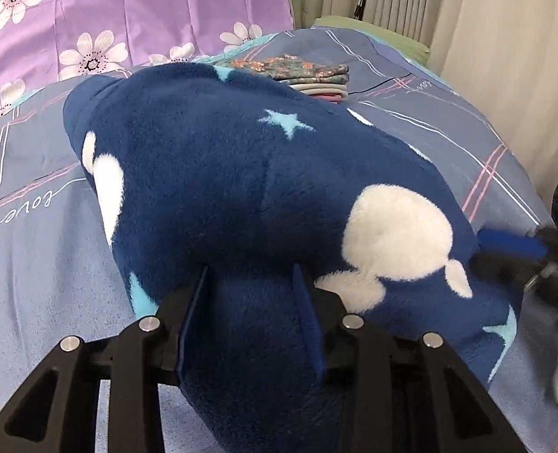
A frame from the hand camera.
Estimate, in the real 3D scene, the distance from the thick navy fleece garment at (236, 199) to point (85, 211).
~7.0 inches
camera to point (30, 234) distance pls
~6.7 inches
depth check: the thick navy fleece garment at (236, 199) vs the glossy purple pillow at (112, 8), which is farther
The glossy purple pillow
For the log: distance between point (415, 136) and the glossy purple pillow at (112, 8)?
~38.1 inches
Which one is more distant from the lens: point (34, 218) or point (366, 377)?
Point (34, 218)
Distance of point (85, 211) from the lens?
~7.8 inches
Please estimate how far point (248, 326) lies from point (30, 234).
~8.8 inches
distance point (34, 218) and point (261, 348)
~9.6 inches
